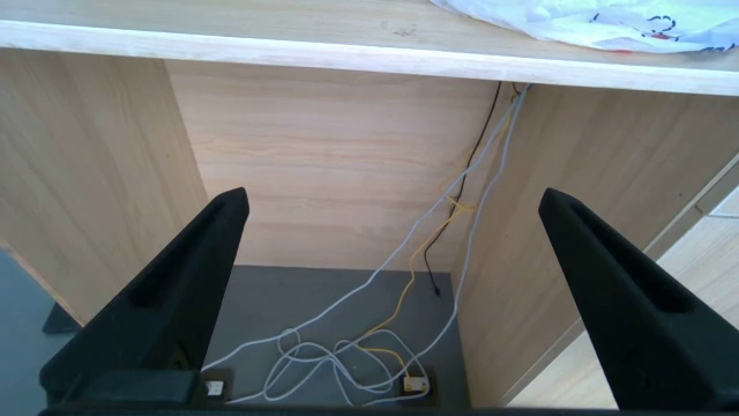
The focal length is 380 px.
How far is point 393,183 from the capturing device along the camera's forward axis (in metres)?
1.02

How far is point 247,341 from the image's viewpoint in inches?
43.70

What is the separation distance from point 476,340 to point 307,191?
1.944ft

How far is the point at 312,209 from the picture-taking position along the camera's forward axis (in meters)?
1.09

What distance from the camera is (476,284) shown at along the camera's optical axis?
1053 millimetres

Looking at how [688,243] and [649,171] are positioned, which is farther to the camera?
[649,171]

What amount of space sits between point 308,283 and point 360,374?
1.059 feet

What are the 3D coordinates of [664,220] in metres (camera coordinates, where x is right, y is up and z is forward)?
(0.342, -0.003, 0.461)

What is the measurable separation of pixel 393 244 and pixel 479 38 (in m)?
0.94

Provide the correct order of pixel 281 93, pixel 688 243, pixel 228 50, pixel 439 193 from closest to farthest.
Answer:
pixel 228 50, pixel 688 243, pixel 281 93, pixel 439 193

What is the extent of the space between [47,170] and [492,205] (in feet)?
2.77

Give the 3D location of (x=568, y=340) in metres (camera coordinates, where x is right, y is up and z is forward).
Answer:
(0.319, -0.198, 0.638)

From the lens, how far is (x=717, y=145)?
0.40 metres

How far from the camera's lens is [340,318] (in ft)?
3.84

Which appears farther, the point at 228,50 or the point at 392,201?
the point at 392,201

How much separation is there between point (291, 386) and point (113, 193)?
26.40 inches

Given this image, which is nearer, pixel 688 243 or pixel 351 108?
pixel 688 243

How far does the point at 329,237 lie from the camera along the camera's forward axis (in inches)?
46.21

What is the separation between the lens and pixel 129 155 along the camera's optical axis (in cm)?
68.6

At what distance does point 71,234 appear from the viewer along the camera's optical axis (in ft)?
1.81

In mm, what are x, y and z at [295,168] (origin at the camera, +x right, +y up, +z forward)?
(-189, 122, 983)

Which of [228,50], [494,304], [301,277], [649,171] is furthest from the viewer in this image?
[301,277]

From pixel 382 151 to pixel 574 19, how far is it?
691mm
